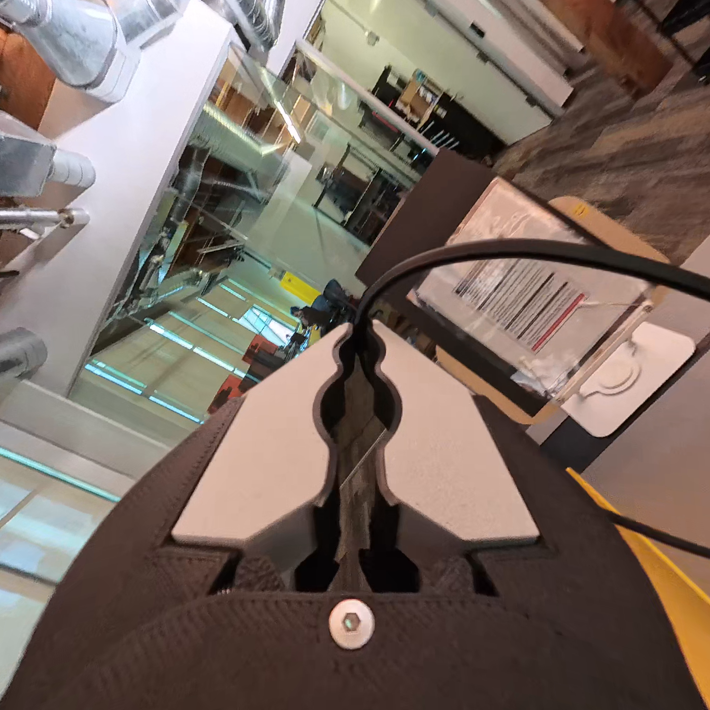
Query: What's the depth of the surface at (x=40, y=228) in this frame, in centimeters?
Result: Estimated at 263.9 centimeters.
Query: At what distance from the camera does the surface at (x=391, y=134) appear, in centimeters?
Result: I'd estimate 459.5 centimeters.
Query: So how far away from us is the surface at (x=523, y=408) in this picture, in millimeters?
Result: It's roughly 657 millimeters from the lens.
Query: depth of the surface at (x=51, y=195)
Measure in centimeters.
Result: That's 260.2 centimeters.
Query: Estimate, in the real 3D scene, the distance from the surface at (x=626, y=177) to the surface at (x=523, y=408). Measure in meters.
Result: About 2.362 meters, straight-line.
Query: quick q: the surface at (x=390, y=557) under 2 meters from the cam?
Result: Yes.
